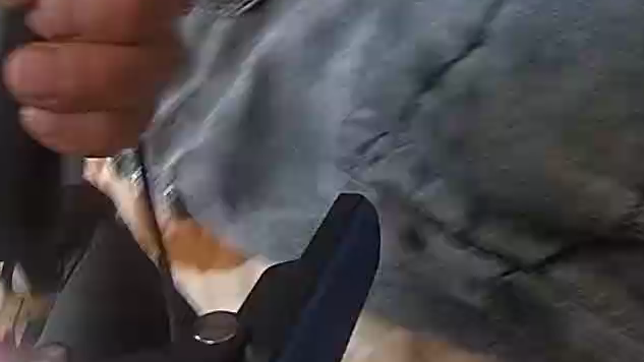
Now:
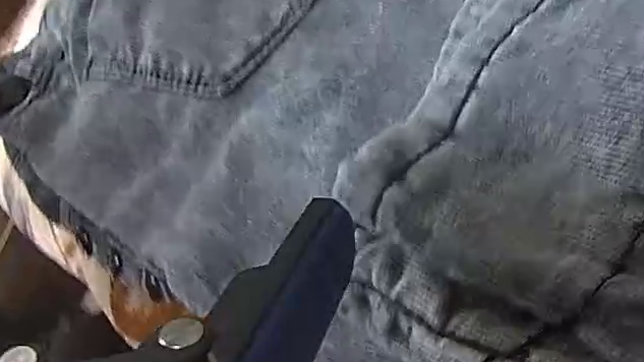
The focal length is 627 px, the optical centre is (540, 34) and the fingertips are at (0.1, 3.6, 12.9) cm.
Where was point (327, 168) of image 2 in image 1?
[353, 84]
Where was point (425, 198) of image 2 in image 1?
[454, 108]
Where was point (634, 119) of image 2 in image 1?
out of view
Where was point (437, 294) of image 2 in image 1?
[461, 204]
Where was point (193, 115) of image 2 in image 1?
[218, 34]
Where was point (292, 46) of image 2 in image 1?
out of view
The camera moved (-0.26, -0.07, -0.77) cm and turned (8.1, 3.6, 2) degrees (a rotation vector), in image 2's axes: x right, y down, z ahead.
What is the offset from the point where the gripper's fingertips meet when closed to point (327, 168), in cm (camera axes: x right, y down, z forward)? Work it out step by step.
Match in image 1: (353, 84)
Lens distortion: too large to triangulate
Estimated depth ≈ 18.8 cm
Right of the camera ≈ -6.8 cm
Down from the camera ≈ 4.3 cm
Offset = (right, down, depth) − fingertips = (-6.8, 4.3, 18.8) − (0.1, 3.6, 12.9) = (-6.9, 0.7, 5.9) cm
Between the fingers? no
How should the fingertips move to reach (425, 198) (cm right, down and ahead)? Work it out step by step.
Match in image 1: (454, 108)
Lens distortion: too large to triangulate
Estimated depth ≈ 14.4 cm
Right of the camera = (x − centre x) × depth / focal length = (425 − 540) × 14.4 / 627 = -2.6 cm
Down from the camera = (y − centre y) × depth / focal length = (198 − 34) × 14.4 / 627 = 3.8 cm
Offset = (right, down, depth) − fingertips = (-2.6, 3.8, 14.4) − (0.1, 3.6, 12.9) = (-2.7, 0.2, 1.5) cm
Between the fingers? maybe
